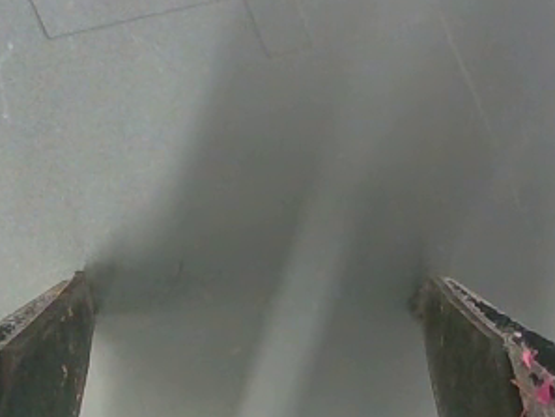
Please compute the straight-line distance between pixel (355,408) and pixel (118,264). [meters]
0.061 m.
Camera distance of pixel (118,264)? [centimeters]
15.4 cm.
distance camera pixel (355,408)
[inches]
6.4 in.
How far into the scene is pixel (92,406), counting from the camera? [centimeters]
16.2 cm.
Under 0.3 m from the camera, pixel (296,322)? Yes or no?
Yes.
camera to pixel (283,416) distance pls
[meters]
0.163 m.
